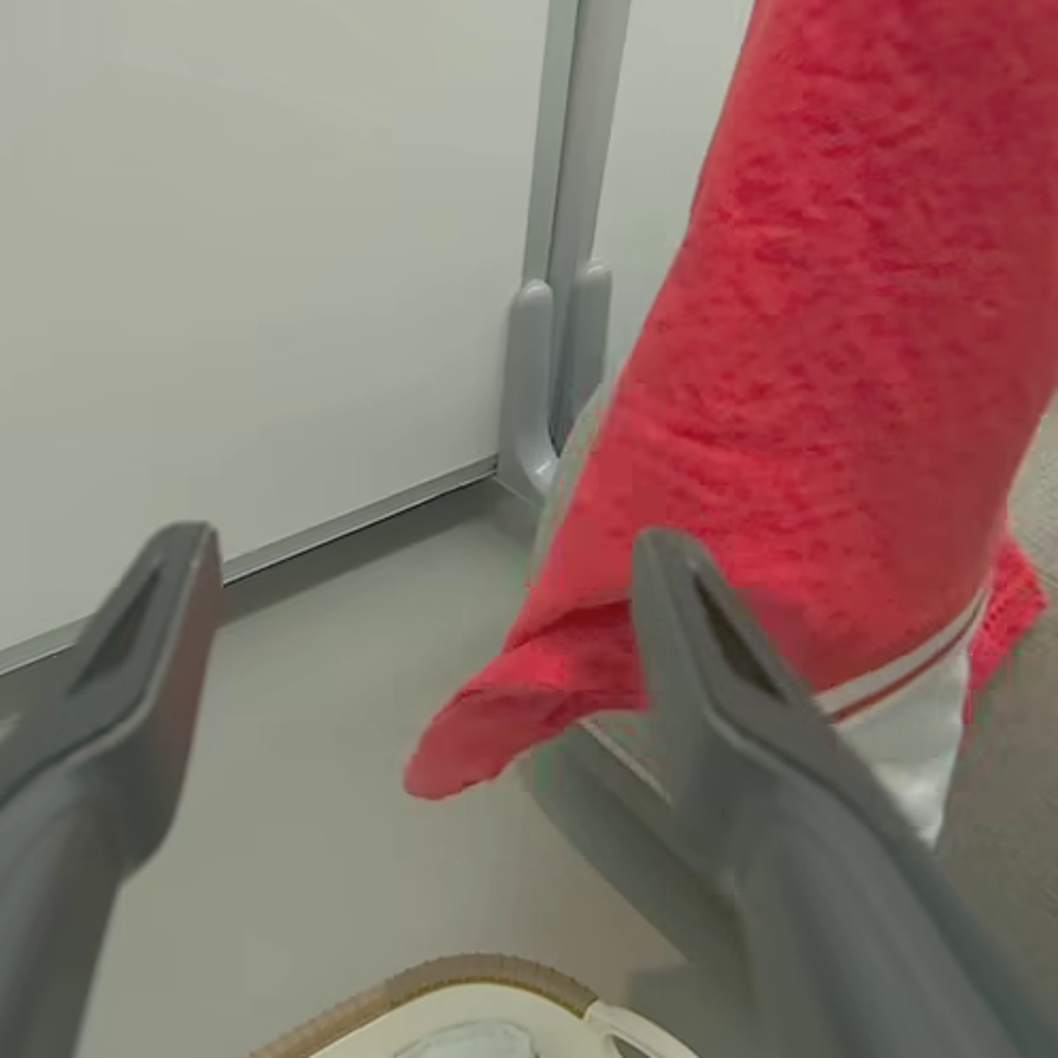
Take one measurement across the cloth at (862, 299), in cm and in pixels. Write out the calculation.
True size ~ 8.0 cm
Edges: (691, 227), (1053, 381)
Size in pixels = sqrt((1053 - 691)**2 + (381 - 227)**2) = 393 px
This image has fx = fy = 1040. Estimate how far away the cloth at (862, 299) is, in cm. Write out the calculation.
Distance from the camera = focal length * true size / size in pixels = 1040 * 8.0 / 393 = 21.2 cm
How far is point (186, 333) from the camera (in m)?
0.67
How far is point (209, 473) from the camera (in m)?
0.74
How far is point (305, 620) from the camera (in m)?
0.84
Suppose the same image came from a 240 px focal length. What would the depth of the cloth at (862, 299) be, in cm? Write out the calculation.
Distance from the camera = focal length * true size / size in pixels = 240 * 8.0 / 393 = 4.9 cm
